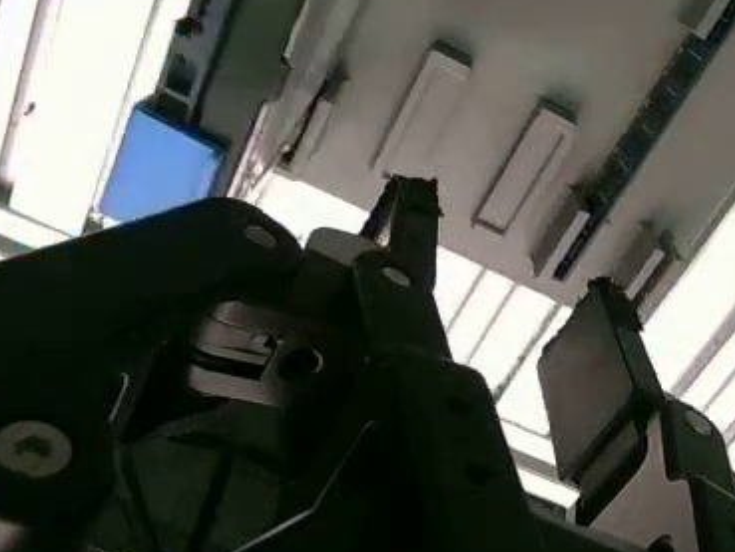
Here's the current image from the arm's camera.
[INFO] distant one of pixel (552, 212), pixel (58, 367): pixel (552, 212)
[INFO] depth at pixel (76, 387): 2.9 inches
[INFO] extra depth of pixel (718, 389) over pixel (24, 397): 11.8 inches
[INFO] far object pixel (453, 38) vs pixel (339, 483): pixel (453, 38)
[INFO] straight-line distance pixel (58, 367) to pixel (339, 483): 1.4 inches
